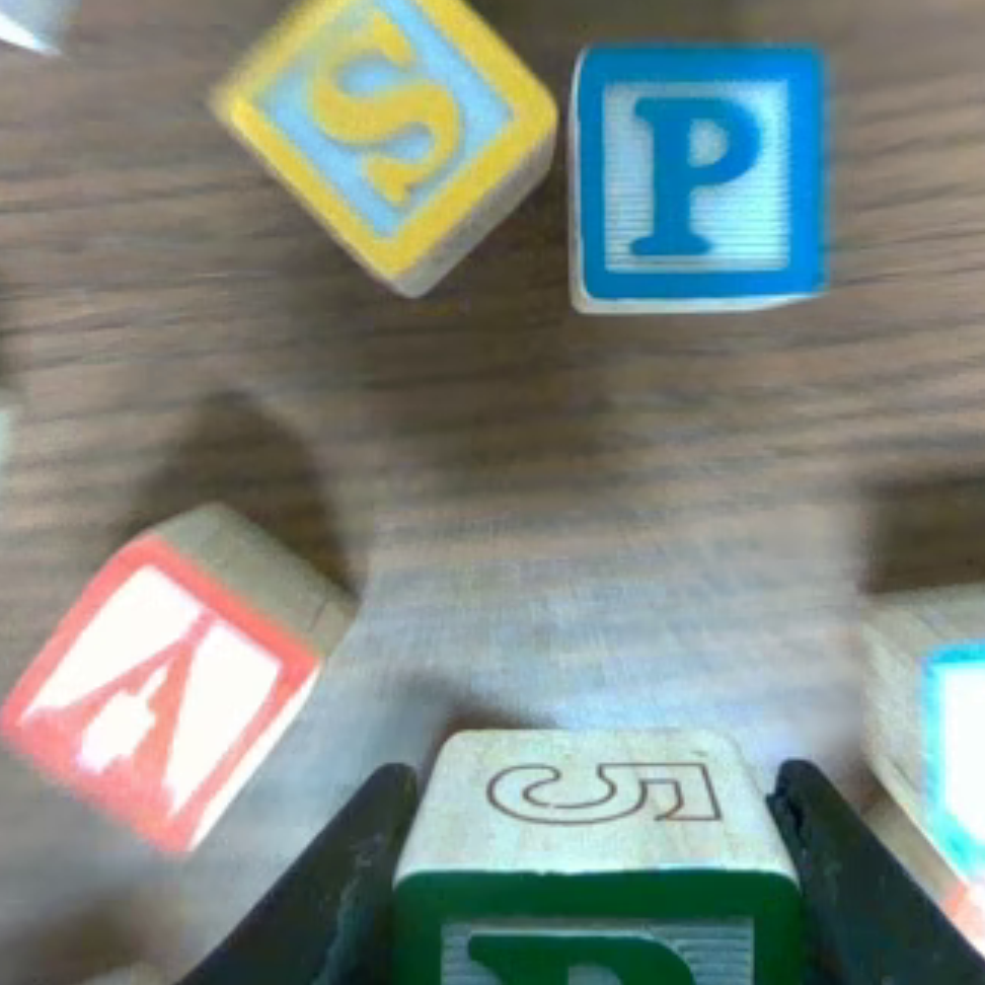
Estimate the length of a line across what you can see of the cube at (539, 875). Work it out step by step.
Real size ≈ 3.1 cm
Edges: (396, 875), (794, 875)
Size in pixels = 794 - 396 = 398 px
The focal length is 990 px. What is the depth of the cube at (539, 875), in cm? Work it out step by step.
Depth = focal length × real size / size in pixels = 990 × 3.1 / 398 = 7.7 cm
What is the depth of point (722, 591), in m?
0.158
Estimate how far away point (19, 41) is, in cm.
14.2
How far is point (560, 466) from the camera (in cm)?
15.4
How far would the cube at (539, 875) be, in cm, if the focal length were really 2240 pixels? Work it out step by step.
Depth = focal length × real size / size in pixels = 2240 × 3.1 / 398 = 17.4 cm
